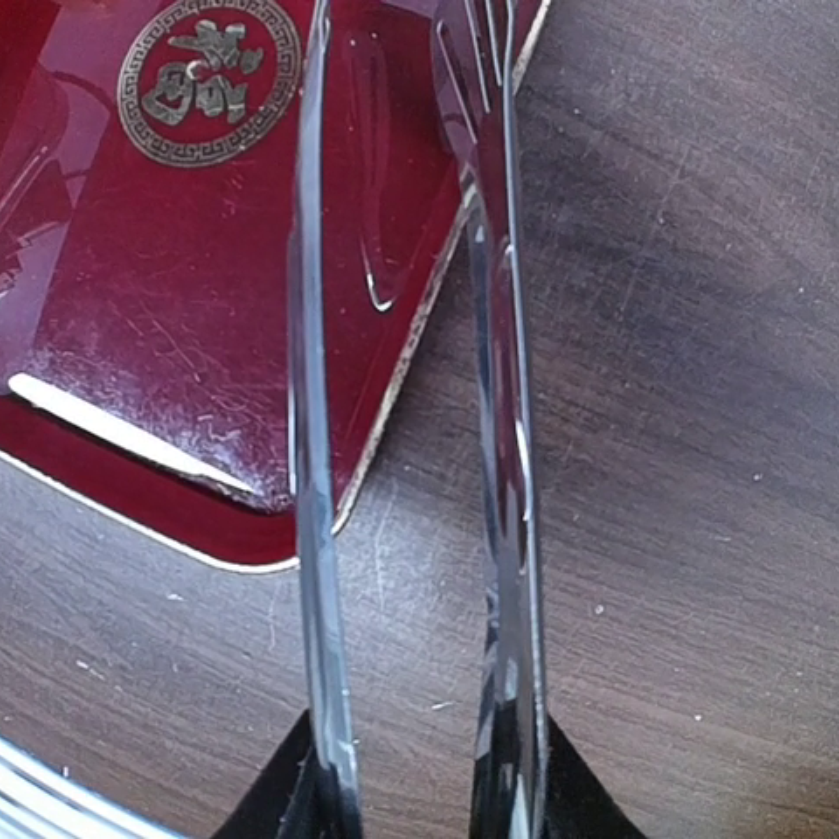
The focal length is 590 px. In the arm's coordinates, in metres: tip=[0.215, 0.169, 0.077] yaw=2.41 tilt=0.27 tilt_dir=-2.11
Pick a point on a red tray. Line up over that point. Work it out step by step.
Red tray: at (90, 266)
Where the gripper would land: (437, 575)
Error right in the image ≈ -0.098 m
Error up in the image ≈ 0.090 m
Image right, in the arm's axes = (cos(yaw), sin(yaw)) = (cos(2.41), sin(2.41)) = (-0.744, 0.668)
Image up, in the arm's axes = (-sin(yaw), cos(yaw)) = (-0.668, -0.744)
Move = error right * image right + error up * image up = -0.098 * (-0.744, 0.668) + 0.090 * (-0.668, -0.744) = (0.013, -0.132) m
Target = tip + move = (0.215, 0.169) + (0.013, -0.132) = (0.228, 0.037) m
Distance to move = sqrt(0.013^2 + (-0.132)^2) = 0.133 m
Lined up before moving (within 0.02 m)? 0.133 >= 0.02, so no
